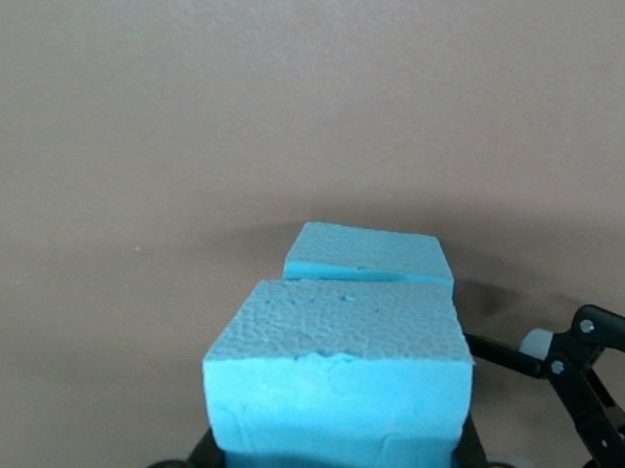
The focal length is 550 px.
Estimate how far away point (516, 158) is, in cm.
24.0
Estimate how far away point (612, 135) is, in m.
0.239
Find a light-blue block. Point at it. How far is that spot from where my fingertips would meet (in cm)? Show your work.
Where the fingertips would meet: pixel (347, 425), depth ~ 16.4 cm
Light-blue block: pixel (328, 252), depth ~ 18.2 cm
Ahead = object depth - fingertip depth = 18.2 - 16.4 = 1.8 cm
Right of the fingertips ~ -0.7 cm
Down from the fingertips ~ -5.0 cm
Straight-line distance = sqrt(ahead**2 + right**2 + down**2) = sqrt(1.8**2 + (-0.7)**2 + (-5.0)**2) = 5.4 cm
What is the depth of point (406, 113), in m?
0.234
